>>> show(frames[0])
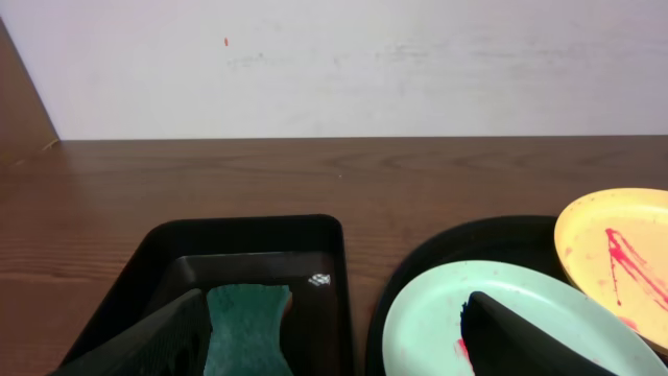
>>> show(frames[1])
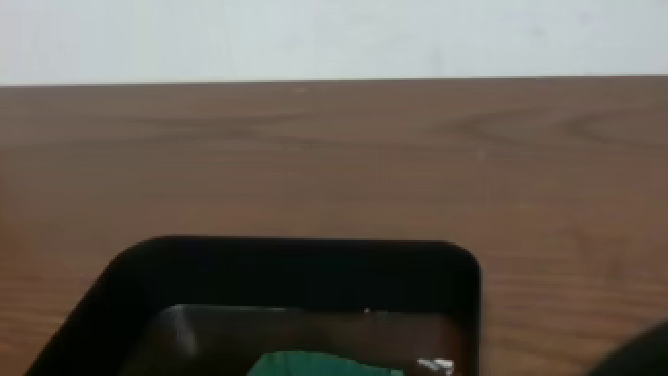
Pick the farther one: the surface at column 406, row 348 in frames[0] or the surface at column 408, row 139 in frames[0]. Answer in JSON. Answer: {"estimate": "surface at column 408, row 139 in frames[0]"}
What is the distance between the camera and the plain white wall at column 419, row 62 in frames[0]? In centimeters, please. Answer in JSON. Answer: {"estimate_cm": 53}
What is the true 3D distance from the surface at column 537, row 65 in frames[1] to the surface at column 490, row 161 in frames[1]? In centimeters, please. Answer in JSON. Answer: {"estimate_cm": 15}
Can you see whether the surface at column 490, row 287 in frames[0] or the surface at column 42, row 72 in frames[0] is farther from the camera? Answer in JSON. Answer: {"estimate": "surface at column 42, row 72 in frames[0]"}
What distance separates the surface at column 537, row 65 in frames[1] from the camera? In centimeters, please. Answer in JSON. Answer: {"estimate_cm": 57}
